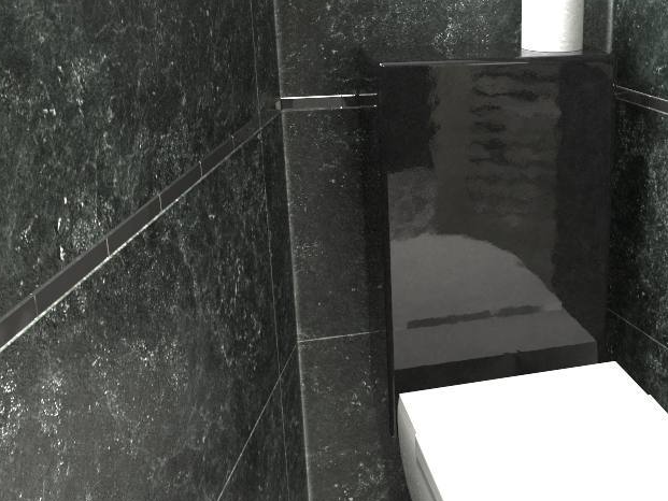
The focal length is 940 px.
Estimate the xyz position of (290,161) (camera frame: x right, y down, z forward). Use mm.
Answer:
(-87, -188, 2051)

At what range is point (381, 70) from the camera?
1768mm

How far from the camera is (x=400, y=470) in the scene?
7.67 feet

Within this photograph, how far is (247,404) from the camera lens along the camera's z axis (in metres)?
1.79

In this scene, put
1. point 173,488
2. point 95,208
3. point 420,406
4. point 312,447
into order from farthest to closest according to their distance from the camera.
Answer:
point 312,447
point 420,406
point 173,488
point 95,208

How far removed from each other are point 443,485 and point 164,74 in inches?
30.9

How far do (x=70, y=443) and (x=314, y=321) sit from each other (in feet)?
3.59

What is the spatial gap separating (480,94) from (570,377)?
626 millimetres

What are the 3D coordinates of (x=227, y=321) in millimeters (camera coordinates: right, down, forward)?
(-173, 120, 1665)

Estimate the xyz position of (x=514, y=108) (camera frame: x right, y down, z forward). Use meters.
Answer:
(0.35, -0.28, 1.83)

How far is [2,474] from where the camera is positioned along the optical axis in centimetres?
98

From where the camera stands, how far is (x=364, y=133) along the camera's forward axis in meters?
1.99

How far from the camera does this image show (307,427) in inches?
89.1

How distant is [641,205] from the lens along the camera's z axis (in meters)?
2.03

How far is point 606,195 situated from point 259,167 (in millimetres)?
705

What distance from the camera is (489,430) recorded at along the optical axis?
1727 millimetres

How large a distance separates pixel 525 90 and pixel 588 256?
1.29 feet

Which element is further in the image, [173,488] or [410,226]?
[410,226]

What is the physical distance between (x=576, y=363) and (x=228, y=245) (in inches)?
33.0

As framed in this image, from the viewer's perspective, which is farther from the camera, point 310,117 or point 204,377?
point 310,117

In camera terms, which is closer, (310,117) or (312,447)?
(310,117)

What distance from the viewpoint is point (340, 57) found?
1.99 meters

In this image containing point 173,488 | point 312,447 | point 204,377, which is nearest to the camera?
point 173,488
